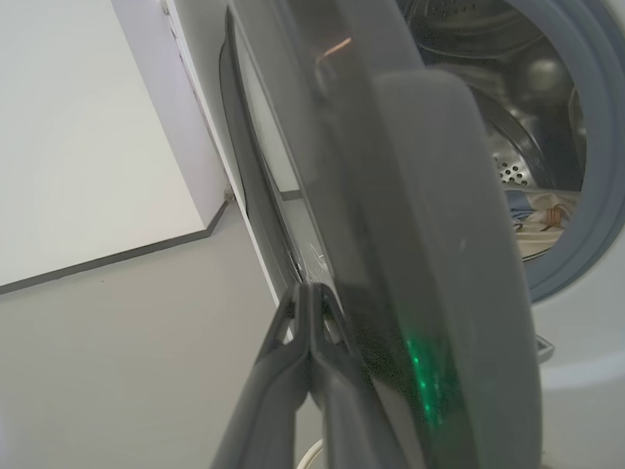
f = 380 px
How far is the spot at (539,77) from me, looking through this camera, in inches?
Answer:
Close to 20.9 inches.
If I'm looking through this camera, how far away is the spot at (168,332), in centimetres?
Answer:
The spot at (168,332) sits about 103.0 centimetres away.
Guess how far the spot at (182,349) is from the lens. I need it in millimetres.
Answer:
The depth is 946 millimetres.
